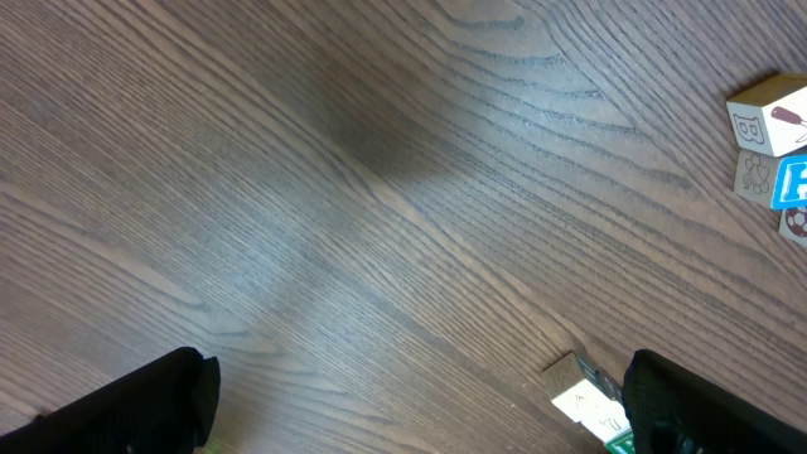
(1) How far is the fingertip position from the small cube at (769, 107) (centimeters)? No need to be exact. Spell it out.
Solution: Twenty-four centimetres
